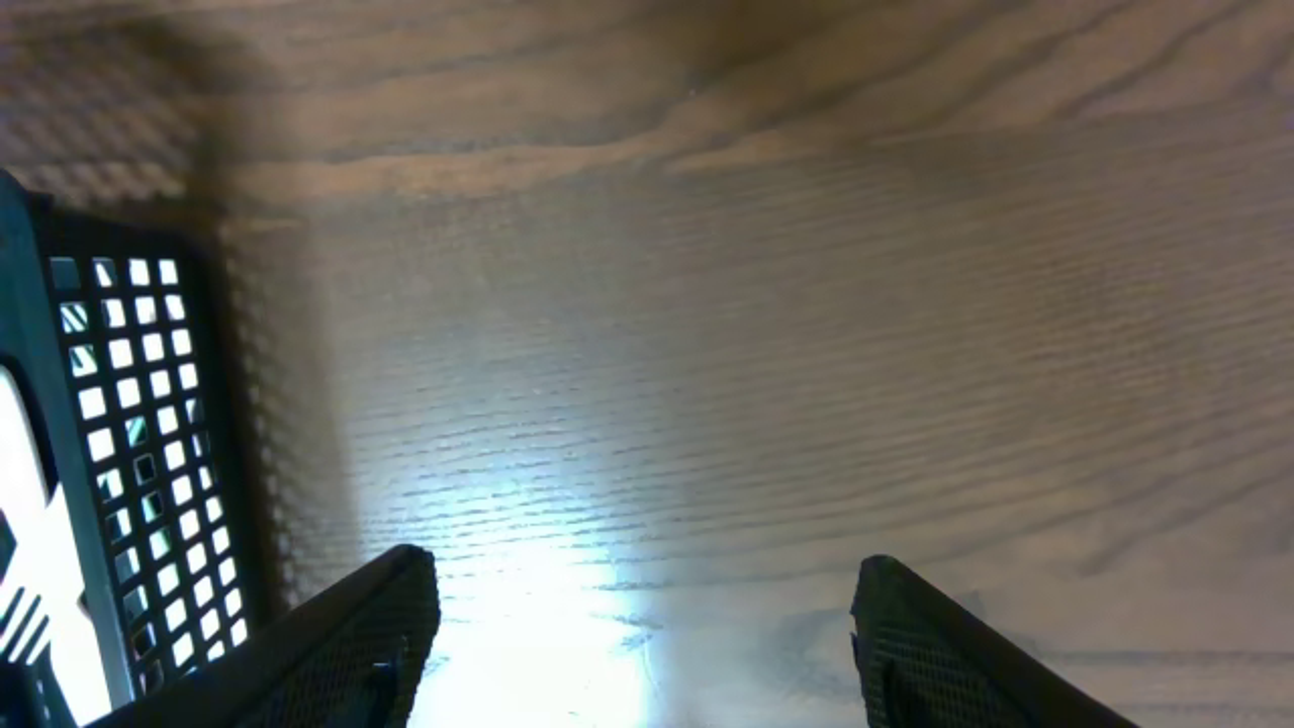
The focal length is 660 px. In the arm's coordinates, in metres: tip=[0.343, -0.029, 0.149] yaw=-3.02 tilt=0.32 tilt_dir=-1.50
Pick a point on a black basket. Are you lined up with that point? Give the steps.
Black basket: at (110, 346)
Spot straight below the gripper: (636, 406)
Gap right in the image ≈ -0.157 m
Gap up in the image ≈ 0.027 m
Image right, in the arm's axes = (cos(yaw), sin(yaw)) = (cos(-3.02), sin(-3.02)) = (-0.993, -0.121)
Image up, in the arm's axes = (-sin(yaw), cos(yaw)) = (0.121, -0.993)
Move = gap right × image right + gap up × image up = -0.157 × (-0.993, -0.121) + 0.027 × (0.121, -0.993) = (0.159, -0.008) m
Goal = tip + move = (0.343, -0.029) + (0.159, -0.008) = (0.502, -0.037) m
Distance to move = √(0.159² + (-0.008)²) = 0.159 m
Lined up (within 0.02 m)? 0.159 ≥ 0.02, so no
